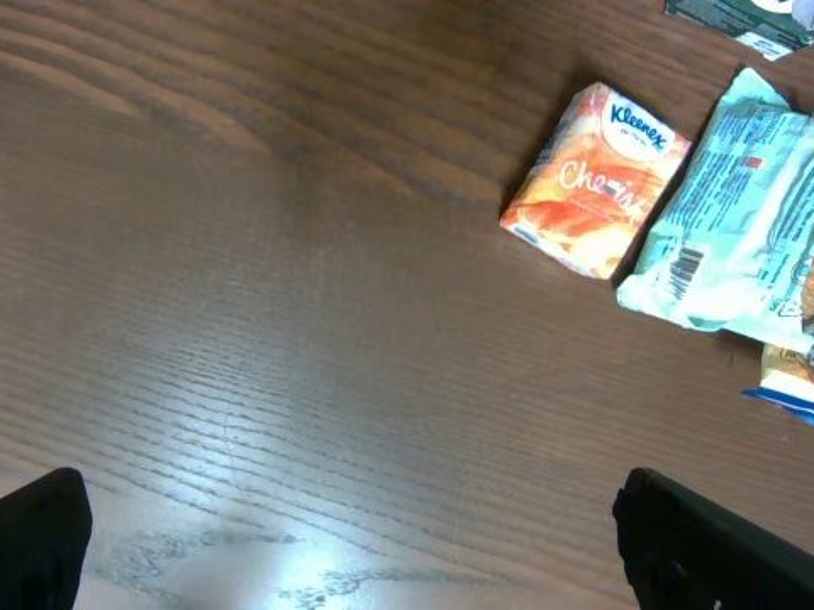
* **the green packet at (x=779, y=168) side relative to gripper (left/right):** Right
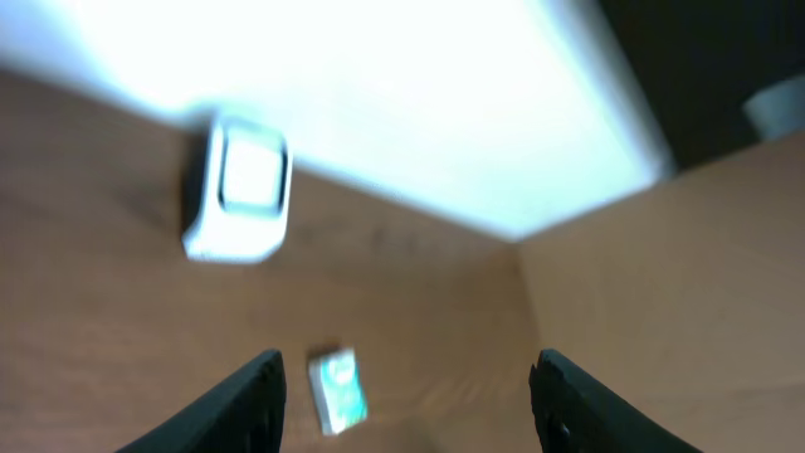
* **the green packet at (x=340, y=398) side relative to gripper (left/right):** Left
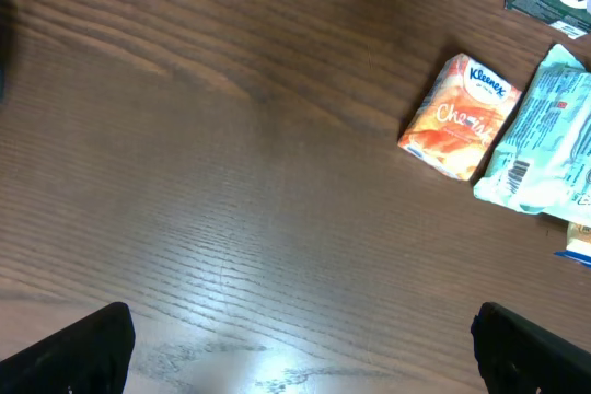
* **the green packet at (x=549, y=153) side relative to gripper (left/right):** Right
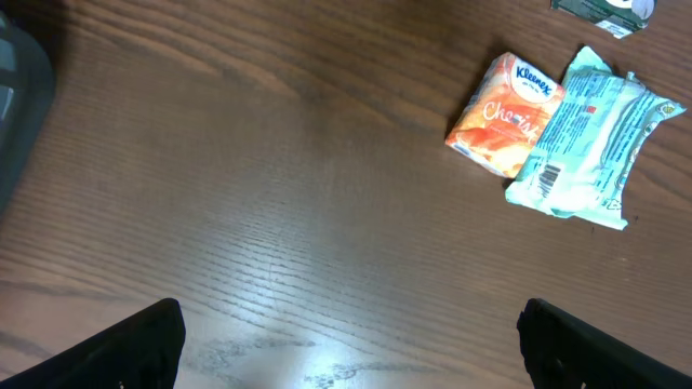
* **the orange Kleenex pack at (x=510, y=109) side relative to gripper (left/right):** Right
